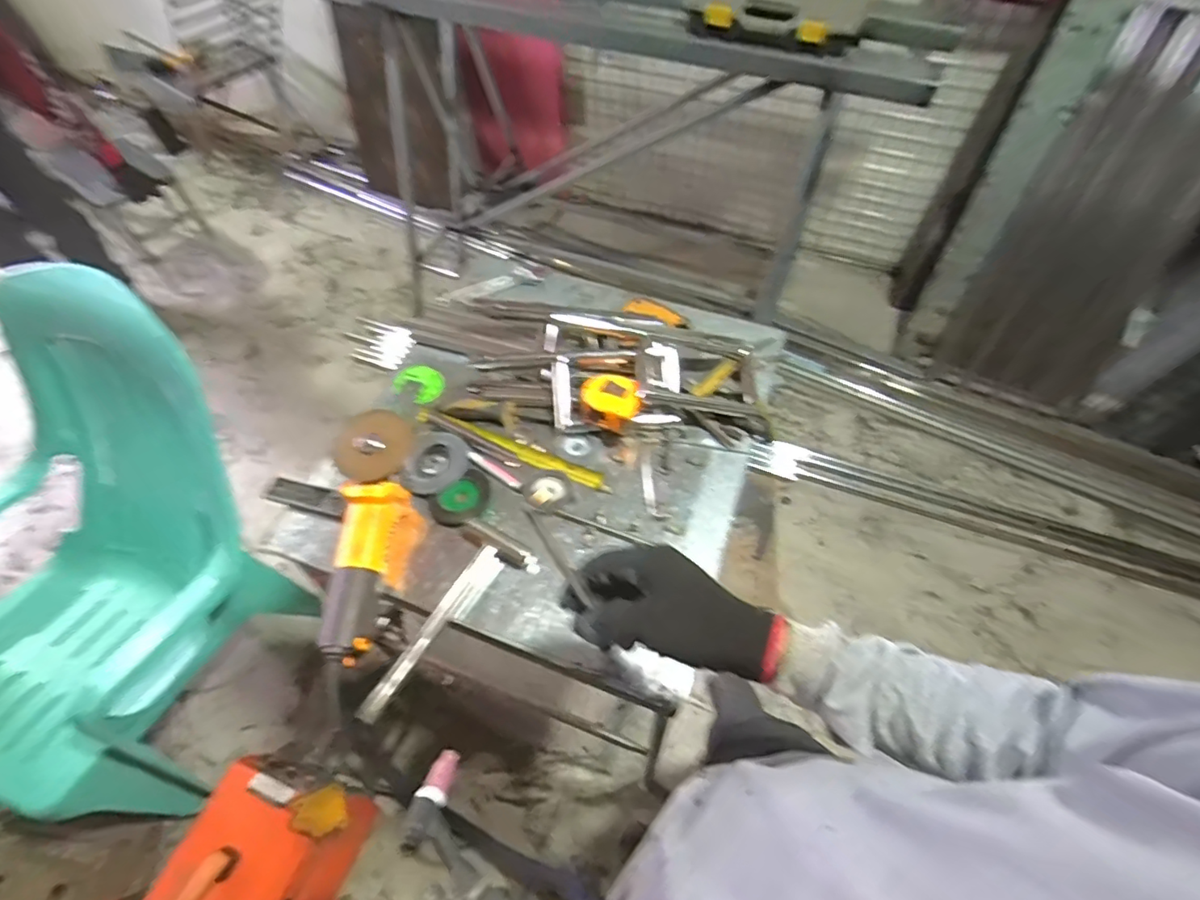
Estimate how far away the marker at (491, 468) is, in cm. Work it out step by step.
Opposite edges: (470, 450), (521, 488)
Real size across the line of sight: about 8.6 cm
Size in pixels = sqrt((521 - 470)^2 + (488 - 450)^2) = 64 px
Focal length: about 570 px
Distance from the camera = focal length * real size / size in pixels = 570 * 8.6 / 64 = 76.6 cm
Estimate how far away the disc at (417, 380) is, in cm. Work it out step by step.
Opposite edges: (399, 370), (441, 395)
Real size across the line of sight: about 7.3 cm
Size in pixels = sqrt((441 - 399)^2 + (395 - 370)^2) = 49 px
Distance from the camera = focal length * real size / size in pixels = 570 * 7.3 / 49 = 84.9 cm
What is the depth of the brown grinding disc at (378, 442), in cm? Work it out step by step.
Opposite edges: (332, 447), (413, 447)
Real size across the line of sight: about 10.1 cm
Size in pixels = 413 - 332 = 81 px
Distance from the camera = focal length * real size / size in pixels = 570 * 10.1 / 81 = 71.1 cm
